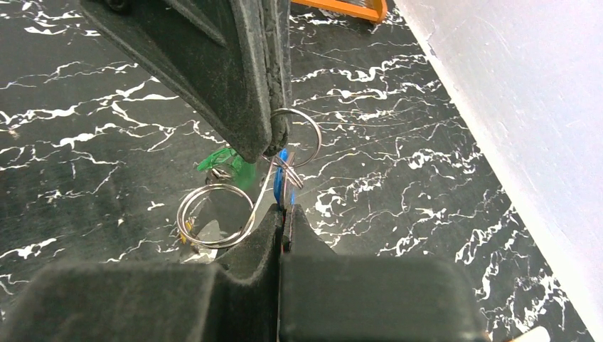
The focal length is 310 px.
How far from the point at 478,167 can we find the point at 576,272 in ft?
0.795

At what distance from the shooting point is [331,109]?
1.536ft

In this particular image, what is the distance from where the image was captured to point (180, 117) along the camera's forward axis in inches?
14.37

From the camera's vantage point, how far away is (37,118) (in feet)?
0.997

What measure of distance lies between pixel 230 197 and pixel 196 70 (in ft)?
0.882

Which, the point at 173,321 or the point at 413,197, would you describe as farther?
the point at 413,197

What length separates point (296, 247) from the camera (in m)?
0.088

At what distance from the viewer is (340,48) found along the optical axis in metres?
0.527

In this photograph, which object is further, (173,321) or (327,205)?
(327,205)

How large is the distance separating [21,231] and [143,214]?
0.097m

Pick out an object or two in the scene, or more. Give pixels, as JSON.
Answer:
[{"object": "blue key", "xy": [279, 187]}, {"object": "keyring", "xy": [295, 135]}]

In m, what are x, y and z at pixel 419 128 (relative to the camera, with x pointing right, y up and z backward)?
(0.205, 0.079, -0.536)

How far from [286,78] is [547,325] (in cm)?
62.1

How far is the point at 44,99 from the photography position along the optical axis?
1.026 ft

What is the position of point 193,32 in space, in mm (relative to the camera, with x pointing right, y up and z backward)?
(-34, 44, -96)

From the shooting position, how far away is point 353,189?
42.9cm

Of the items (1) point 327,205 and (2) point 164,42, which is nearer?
(2) point 164,42

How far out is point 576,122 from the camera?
48.4 cm
